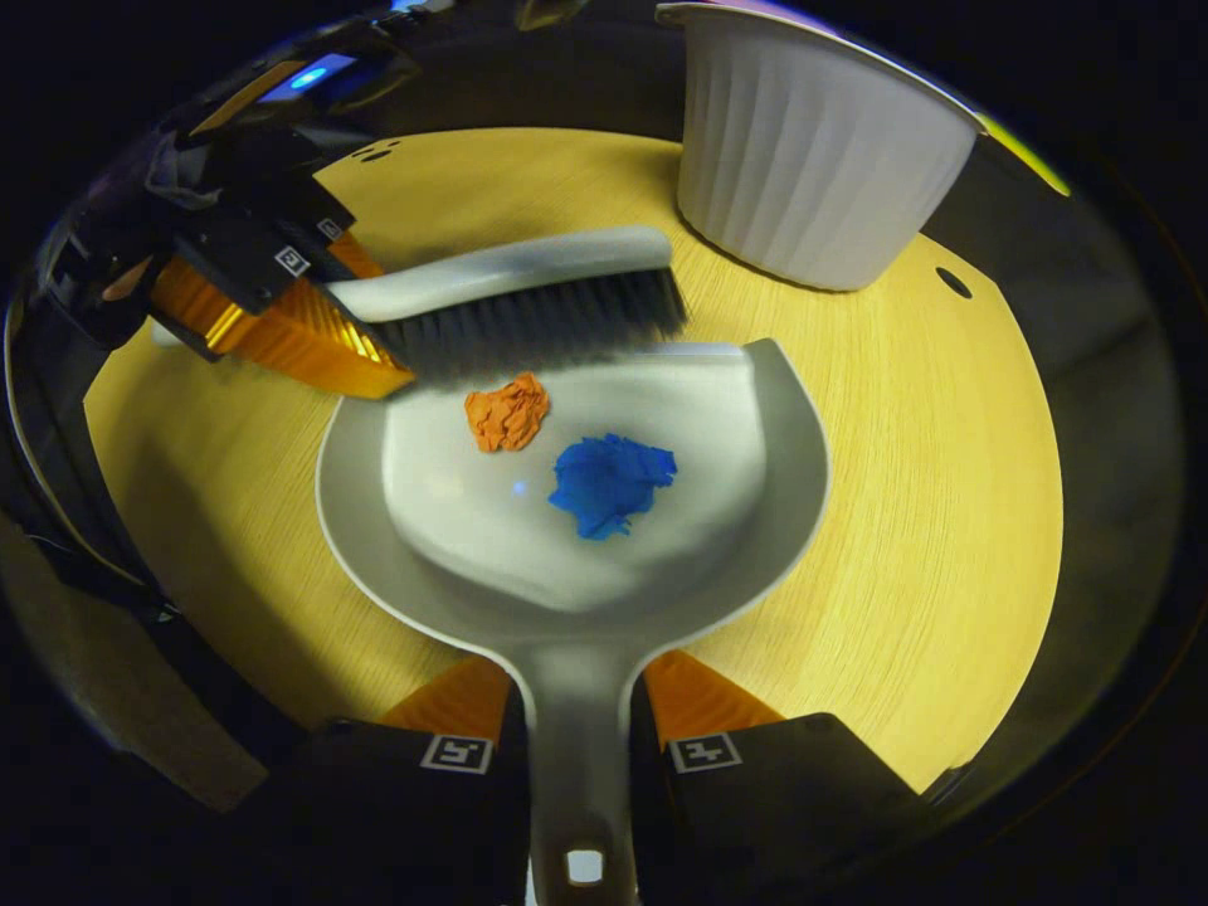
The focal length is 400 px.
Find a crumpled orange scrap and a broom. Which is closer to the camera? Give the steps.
Crumpled orange scrap: pixel (506, 412), depth ~ 17.7 cm
Broom: pixel (535, 330), depth ~ 15.5 cm
Depths: 15.5 < 17.7
Answer: broom
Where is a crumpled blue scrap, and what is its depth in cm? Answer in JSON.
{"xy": [607, 483], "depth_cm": 16.5}
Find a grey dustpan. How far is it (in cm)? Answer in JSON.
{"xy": [761, 503], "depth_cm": 15.5}
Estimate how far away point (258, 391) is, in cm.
21.8
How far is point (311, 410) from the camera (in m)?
0.21
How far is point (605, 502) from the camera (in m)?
0.16
